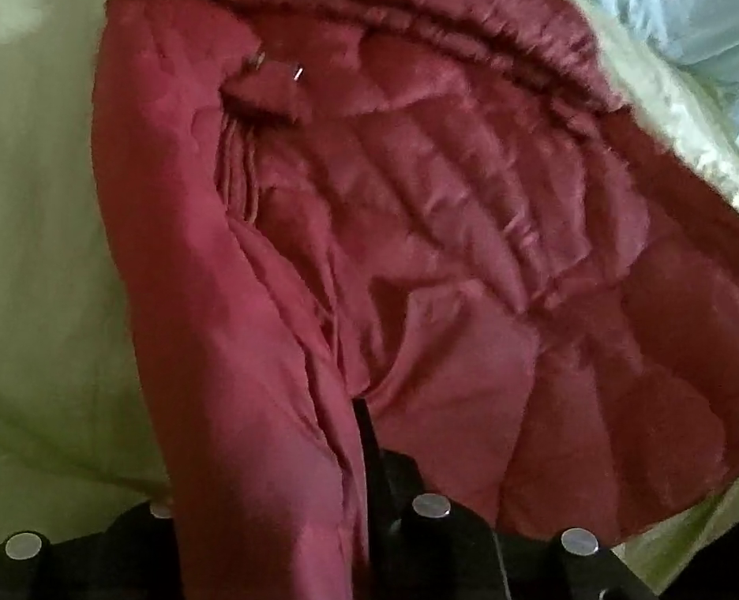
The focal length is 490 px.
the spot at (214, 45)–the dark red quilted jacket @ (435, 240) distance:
14.9 cm
